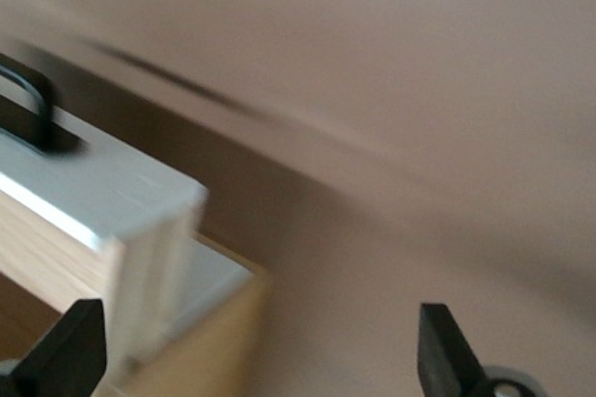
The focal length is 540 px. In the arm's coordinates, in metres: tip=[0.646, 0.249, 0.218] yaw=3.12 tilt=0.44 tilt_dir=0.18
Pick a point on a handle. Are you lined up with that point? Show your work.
Handle: pixel (36, 130)
Spot straight below the gripper: (414, 150)
Offset right in the picture: about -0.192 m
Offset up in the picture: about 0.026 m
Picture right, in the arm's axes = (cos(yaw), sin(yaw)) = (cos(3.12), sin(3.12)) = (-1.000, 0.022)
Picture up, in the arm's axes = (-sin(yaw), cos(yaw)) = (-0.022, -1.000)
Move = offset right * picture right + offset up * picture up = -0.192 * (-1.000, 0.022) + 0.026 * (-0.022, -1.000) = (0.191, -0.030) m
Target = tip + move = (0.646, 0.249) + (0.191, -0.030) = (0.837, 0.219) m
Length of the move = sqrt(0.191^2 + (-0.030)^2) = 0.193 m
Lined up (within 0.02 m)? 0.193 >= 0.02, so no
